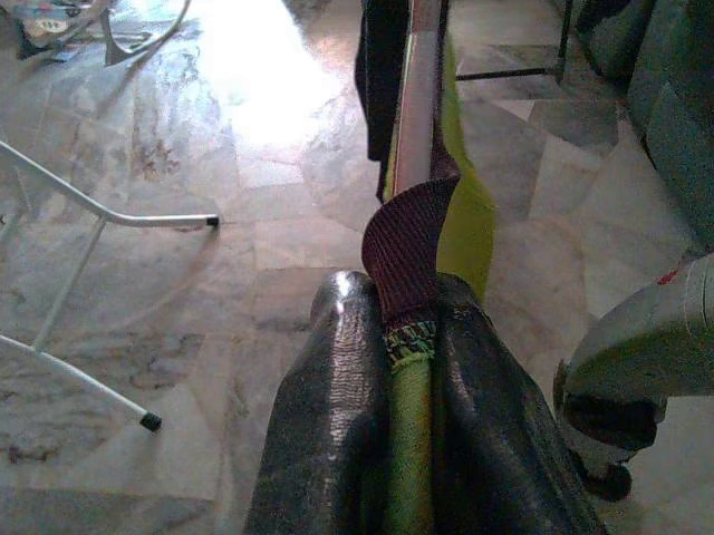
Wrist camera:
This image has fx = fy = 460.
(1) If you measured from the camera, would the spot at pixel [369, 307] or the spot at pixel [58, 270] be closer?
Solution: the spot at pixel [369, 307]
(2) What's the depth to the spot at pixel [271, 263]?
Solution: 104 cm
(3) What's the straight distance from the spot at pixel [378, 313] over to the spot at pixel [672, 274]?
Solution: 38 cm
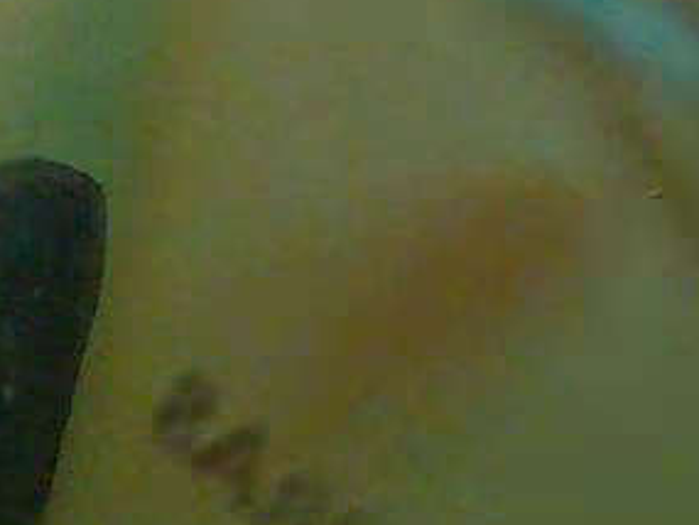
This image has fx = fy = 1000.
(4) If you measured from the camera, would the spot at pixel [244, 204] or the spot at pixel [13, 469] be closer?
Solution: the spot at pixel [13, 469]
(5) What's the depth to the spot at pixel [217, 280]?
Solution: 12 cm
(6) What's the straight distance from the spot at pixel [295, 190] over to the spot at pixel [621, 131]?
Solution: 4 cm
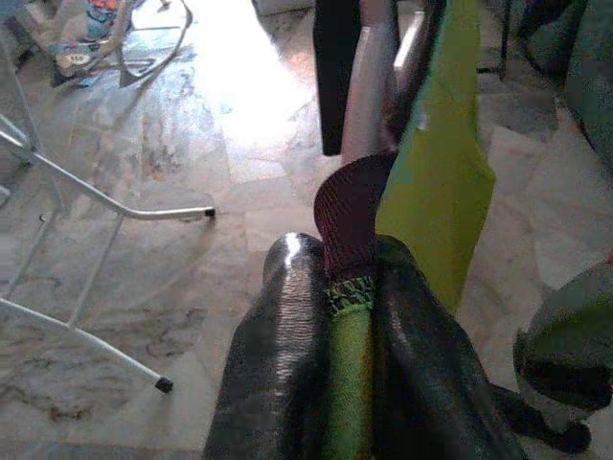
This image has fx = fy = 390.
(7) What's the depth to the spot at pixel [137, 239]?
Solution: 112 cm
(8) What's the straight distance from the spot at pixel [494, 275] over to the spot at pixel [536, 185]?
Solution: 32 cm
